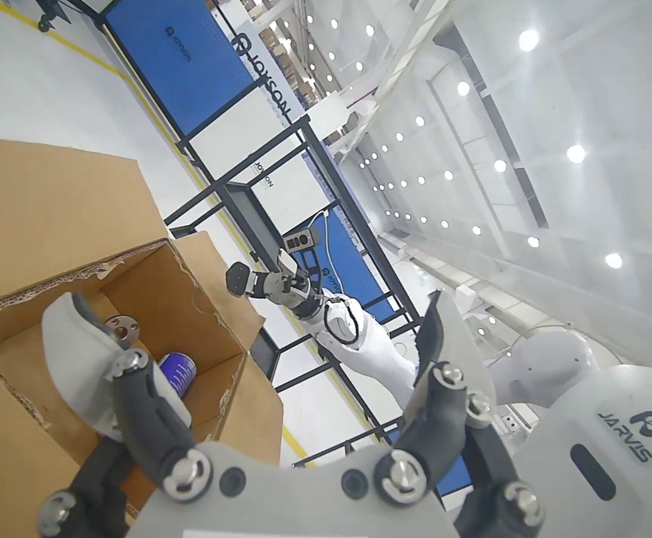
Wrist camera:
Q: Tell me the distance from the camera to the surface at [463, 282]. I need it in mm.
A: 6729 mm.
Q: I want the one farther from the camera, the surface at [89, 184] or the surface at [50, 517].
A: The surface at [89, 184].
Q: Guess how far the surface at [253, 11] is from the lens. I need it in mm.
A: 4855 mm.
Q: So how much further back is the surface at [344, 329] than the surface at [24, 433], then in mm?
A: 383 mm.
